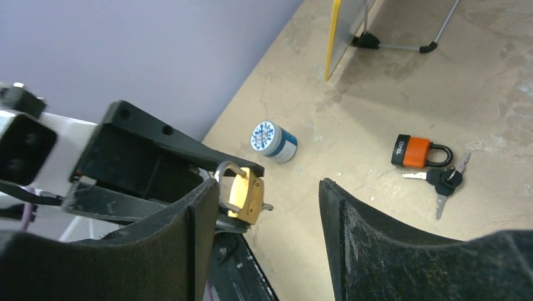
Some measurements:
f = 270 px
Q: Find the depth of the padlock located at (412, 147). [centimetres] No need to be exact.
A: 38 centimetres
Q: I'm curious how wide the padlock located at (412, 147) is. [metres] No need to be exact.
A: 0.04 metres
